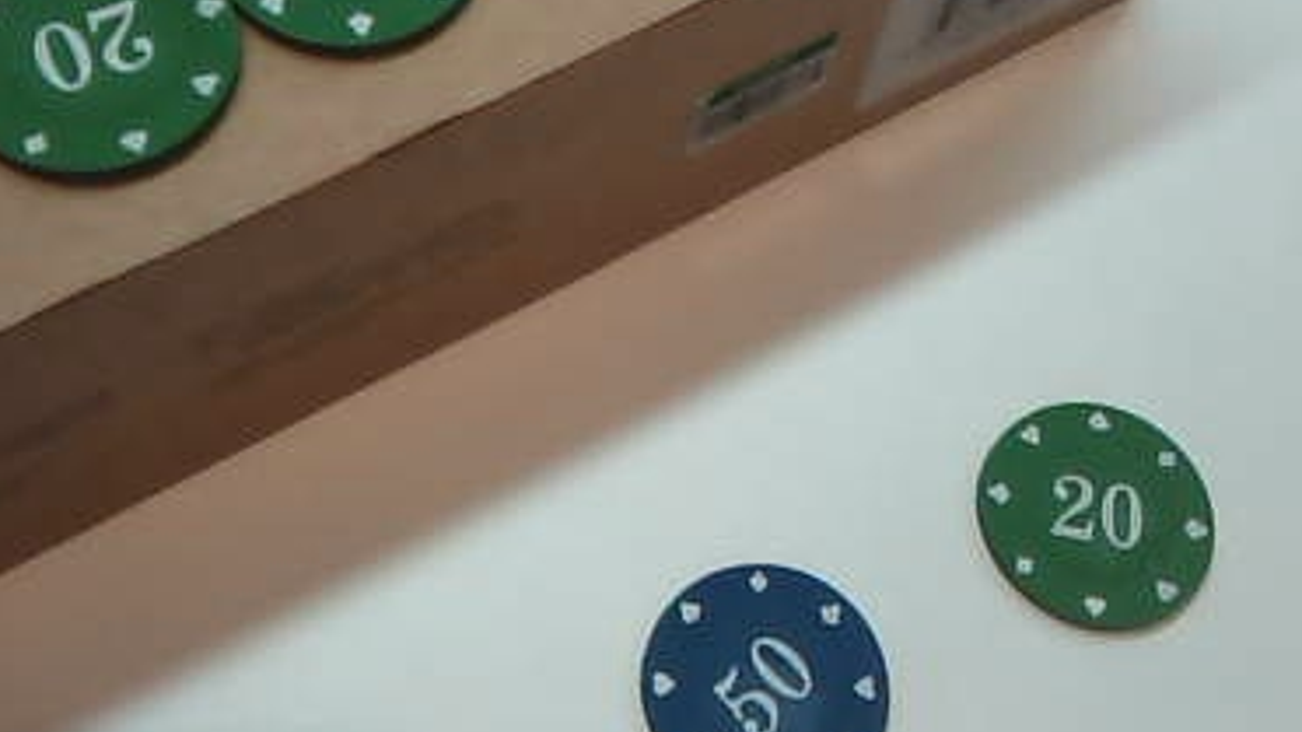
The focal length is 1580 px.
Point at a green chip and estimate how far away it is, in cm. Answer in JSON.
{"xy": [1093, 509], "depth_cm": 26.5}
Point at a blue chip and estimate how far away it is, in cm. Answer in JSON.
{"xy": [768, 670], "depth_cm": 25.0}
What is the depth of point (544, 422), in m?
0.267
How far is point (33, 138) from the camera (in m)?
0.206
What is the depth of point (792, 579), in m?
0.257
